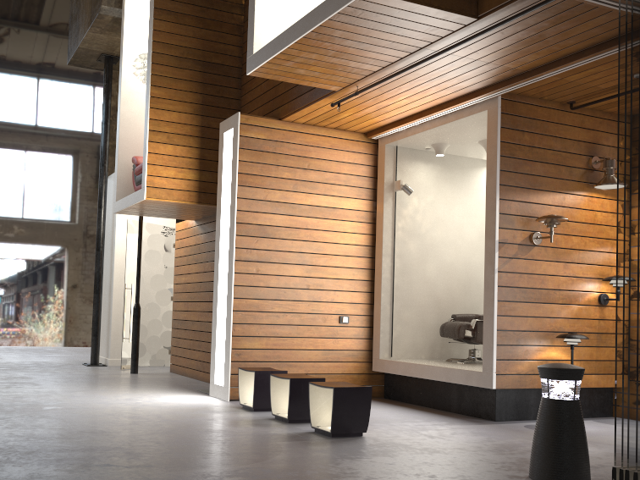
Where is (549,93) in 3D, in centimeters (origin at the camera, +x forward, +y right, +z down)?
(717, 213, -135)

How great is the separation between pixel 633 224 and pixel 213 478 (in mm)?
2813

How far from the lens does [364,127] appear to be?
8.56 metres

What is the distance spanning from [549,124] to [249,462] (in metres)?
4.57

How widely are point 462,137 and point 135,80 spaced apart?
4640mm

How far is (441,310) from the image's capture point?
29.3 ft

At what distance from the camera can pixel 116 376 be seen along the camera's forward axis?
10.1 meters

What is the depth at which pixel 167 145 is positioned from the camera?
889 cm

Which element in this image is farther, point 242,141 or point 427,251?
point 427,251

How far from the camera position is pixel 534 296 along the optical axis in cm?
715

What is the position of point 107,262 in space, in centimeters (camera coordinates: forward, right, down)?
(1249, -360, 37)

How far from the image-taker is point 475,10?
5458 millimetres

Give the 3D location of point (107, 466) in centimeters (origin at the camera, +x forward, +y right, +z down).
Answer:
(430, -125, 134)

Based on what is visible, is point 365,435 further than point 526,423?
No

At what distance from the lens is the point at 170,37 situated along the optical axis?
9.01m

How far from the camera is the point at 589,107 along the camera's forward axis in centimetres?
762

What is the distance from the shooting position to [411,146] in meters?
8.81

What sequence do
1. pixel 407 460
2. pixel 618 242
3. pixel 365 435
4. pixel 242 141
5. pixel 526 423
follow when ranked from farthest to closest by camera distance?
pixel 242 141 > pixel 526 423 > pixel 365 435 > pixel 407 460 > pixel 618 242

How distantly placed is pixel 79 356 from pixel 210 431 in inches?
351

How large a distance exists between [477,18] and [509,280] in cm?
257

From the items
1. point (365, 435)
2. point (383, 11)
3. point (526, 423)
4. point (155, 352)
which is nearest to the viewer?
point (383, 11)

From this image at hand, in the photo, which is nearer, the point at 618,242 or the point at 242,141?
the point at 618,242

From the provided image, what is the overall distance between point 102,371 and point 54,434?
5.75m
